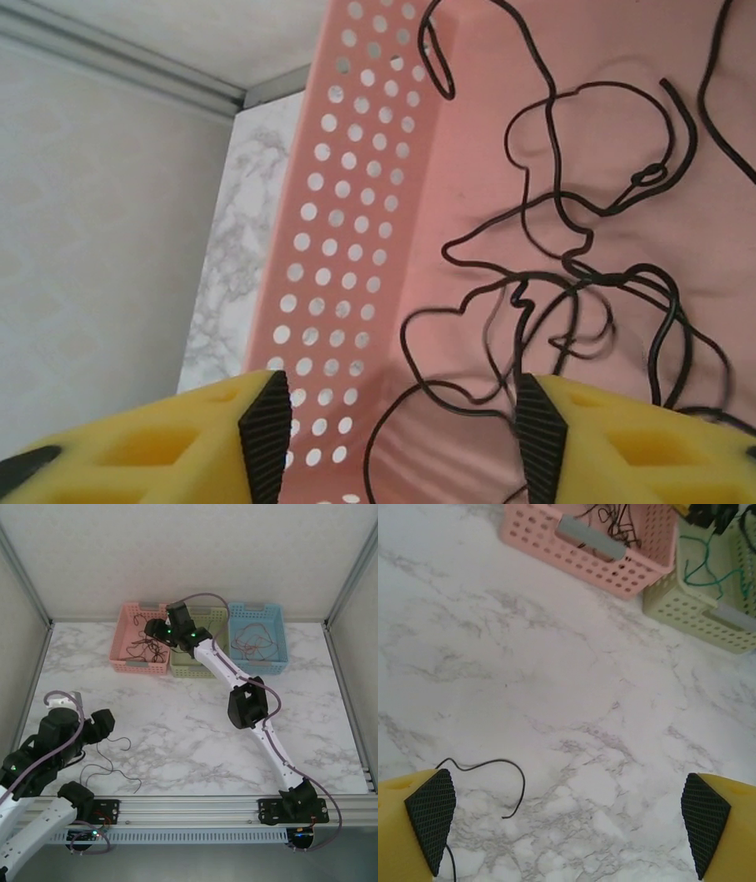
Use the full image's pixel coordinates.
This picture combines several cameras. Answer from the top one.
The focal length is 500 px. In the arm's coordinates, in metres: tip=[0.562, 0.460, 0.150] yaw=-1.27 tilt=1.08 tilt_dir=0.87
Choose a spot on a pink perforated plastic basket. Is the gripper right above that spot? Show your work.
Pink perforated plastic basket: at (328, 216)
Where the gripper would land: (651, 400)
Offset right in the image ≈ -0.119 m
Offset up in the image ≈ 0.086 m
Image right, in the arm's axes = (cos(yaw), sin(yaw)) = (cos(-1.27), sin(-1.27)) = (0.296, -0.955)
Image up, in the arm's axes = (-sin(yaw), cos(yaw)) = (0.955, 0.296)
Move = offset right · image right + offset up · image up = -0.119 · (0.296, -0.955) + 0.086 · (0.955, 0.296) = (0.047, 0.139) m
Target = tip + move = (0.562, 0.460) + (0.047, 0.139) = (0.609, 0.599) m
Length of the move = √(0.047² + 0.139²) = 0.147 m
Lined up (within 0.02 m)? 0.147 ≥ 0.02, so no
